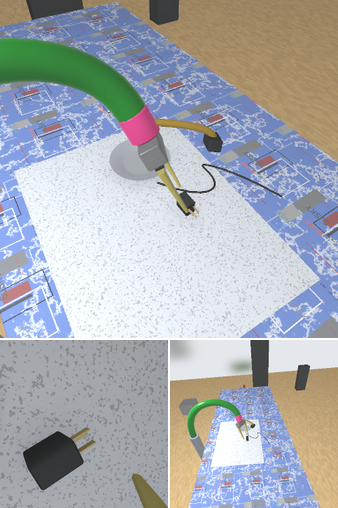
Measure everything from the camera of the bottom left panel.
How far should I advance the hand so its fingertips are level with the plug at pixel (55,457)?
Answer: 0.007 metres
